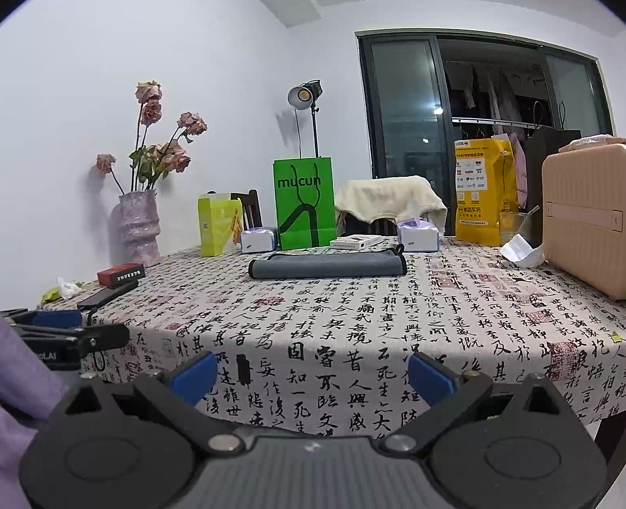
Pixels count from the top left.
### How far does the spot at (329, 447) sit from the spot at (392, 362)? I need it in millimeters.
232 millimeters

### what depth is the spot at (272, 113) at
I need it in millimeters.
1939 millimeters

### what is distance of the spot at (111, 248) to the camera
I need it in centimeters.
79.8 centimeters

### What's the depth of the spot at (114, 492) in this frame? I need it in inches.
1.2 inches

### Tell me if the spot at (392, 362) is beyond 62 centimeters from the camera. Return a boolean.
False

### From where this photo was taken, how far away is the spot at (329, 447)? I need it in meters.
0.051 meters

